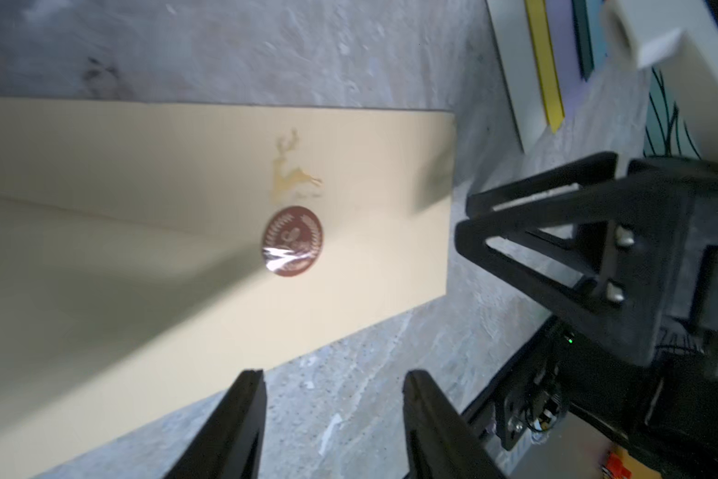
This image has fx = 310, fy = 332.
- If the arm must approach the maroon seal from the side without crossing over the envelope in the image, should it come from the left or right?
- Right
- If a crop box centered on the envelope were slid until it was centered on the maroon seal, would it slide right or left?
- Right
